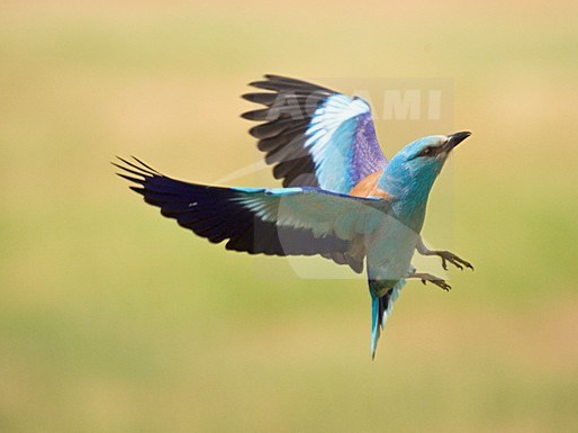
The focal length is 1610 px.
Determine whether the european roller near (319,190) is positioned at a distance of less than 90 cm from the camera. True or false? false
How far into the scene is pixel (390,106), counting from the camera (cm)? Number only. 172.7
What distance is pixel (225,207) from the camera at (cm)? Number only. 150.1
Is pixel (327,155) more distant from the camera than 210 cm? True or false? false
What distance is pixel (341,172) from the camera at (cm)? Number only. 161.1
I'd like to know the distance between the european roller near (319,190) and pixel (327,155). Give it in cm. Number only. 18.9
